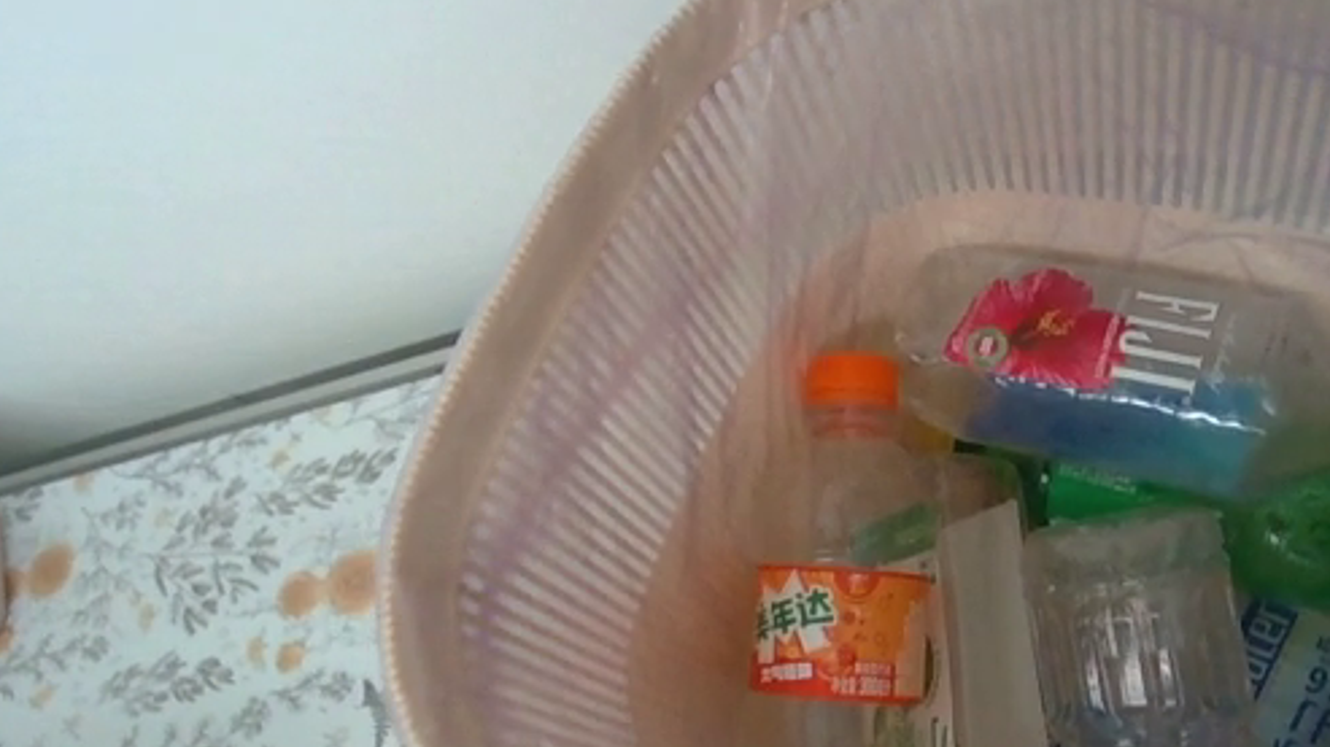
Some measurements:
If the image were displayed upside down on a monitor, which of the orange label seen at (851, 602) or the pink flower label seen at (1180, 373) would a viewer see further up the screen? -> the orange label
Suppose the camera faces due south. Is the pink flower label seen at (1180, 373) on the west or east side of the orange label seen at (851, 602)? -> west
If the orange label seen at (851, 602) were knocked directly away from the pink flower label seen at (1180, 373), would it slide toward the left or right edge of the picture? -> left
After turning the picture upside down, would the pink flower label seen at (1180, 373) end up nearer the top edge than the orange label seen at (851, 602)? -> no
